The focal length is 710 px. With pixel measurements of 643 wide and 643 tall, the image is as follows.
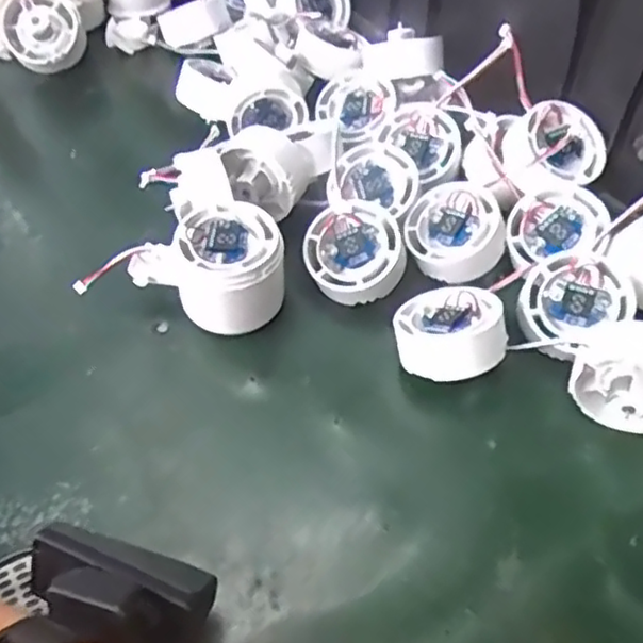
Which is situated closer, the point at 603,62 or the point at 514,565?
the point at 514,565

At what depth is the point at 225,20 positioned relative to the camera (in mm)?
559

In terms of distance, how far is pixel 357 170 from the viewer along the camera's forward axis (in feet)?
1.444

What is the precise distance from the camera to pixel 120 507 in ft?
1.086

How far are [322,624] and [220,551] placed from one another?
5.7cm

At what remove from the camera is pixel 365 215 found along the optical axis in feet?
1.328

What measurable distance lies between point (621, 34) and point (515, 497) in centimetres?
26.8

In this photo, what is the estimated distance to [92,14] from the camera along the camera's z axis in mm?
585

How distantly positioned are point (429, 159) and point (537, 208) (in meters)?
0.077

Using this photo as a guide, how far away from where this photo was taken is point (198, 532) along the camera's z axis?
0.327 m

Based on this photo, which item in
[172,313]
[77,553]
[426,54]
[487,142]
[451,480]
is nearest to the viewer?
[77,553]

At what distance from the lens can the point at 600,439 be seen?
0.374 m

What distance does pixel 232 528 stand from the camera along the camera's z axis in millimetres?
329

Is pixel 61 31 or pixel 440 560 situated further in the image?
pixel 61 31

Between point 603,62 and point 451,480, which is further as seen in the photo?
point 603,62

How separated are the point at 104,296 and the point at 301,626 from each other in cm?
20.6

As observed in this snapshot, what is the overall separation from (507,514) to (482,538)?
0.056ft

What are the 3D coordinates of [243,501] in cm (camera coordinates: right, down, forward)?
(-3.8, 8.6, 33.9)

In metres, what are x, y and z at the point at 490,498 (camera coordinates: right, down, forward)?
(0.078, 0.083, 0.335)

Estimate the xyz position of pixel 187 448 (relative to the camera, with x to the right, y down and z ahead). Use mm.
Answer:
(-67, 64, 355)

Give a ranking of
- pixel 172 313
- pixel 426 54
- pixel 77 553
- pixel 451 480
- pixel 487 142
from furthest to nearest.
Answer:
pixel 426 54 → pixel 487 142 → pixel 172 313 → pixel 451 480 → pixel 77 553

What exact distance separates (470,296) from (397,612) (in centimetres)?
16.4

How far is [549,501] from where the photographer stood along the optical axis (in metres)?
0.337
